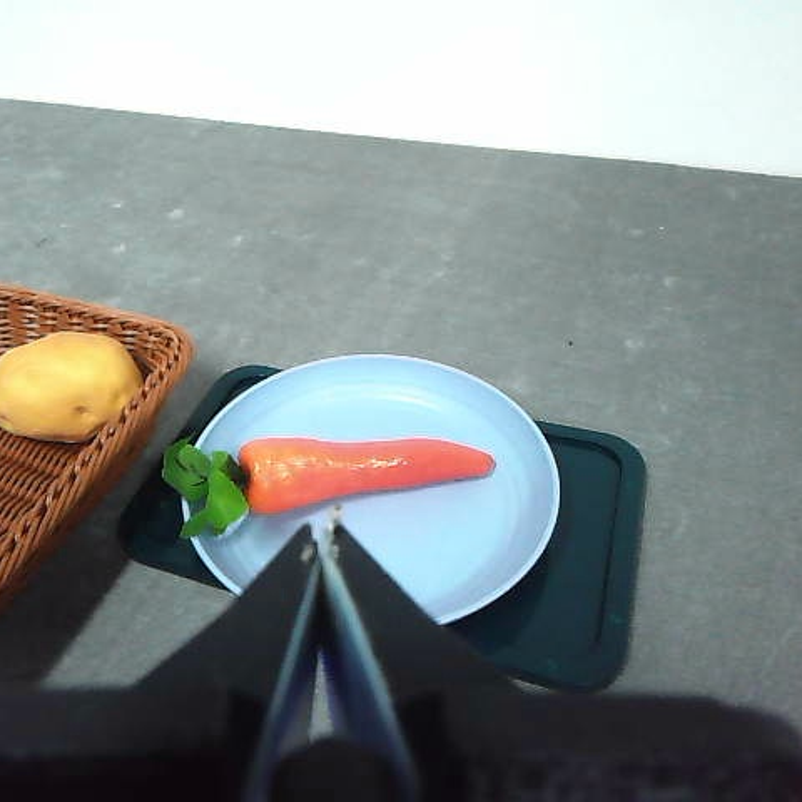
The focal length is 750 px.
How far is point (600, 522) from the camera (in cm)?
39.7
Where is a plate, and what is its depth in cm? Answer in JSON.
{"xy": [453, 542], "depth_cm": 39.0}
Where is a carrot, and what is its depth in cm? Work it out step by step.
Pixel: (279, 475)
Endpoints: (176, 488), (443, 482)
Apparent span = √((443 − 176)² + (488 − 482)²) = 267 px
True span ≈ 14.4 cm
Distance from the camera = focal length × true span / apparent span = 750 × 14.4 / 267 = 40.4 cm
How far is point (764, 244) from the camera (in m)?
0.581
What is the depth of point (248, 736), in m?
0.066
